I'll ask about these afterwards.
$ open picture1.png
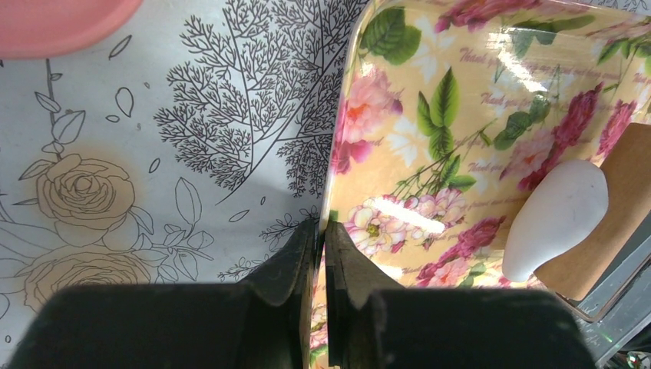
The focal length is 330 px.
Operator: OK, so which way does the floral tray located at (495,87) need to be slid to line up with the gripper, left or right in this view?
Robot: left
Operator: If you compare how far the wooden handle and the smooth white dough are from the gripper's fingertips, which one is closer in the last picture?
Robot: the smooth white dough
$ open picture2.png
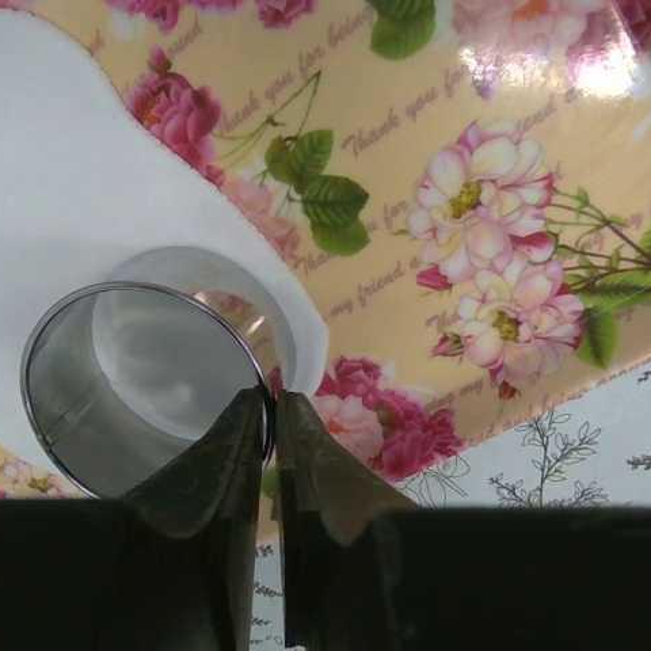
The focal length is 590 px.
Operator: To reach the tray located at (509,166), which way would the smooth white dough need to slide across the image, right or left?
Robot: right
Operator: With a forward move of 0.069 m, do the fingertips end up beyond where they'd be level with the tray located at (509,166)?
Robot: yep
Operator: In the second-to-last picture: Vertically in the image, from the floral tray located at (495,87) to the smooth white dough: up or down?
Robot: down
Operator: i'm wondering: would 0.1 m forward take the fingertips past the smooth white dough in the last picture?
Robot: yep
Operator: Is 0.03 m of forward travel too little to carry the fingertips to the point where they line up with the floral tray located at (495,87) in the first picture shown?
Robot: yep
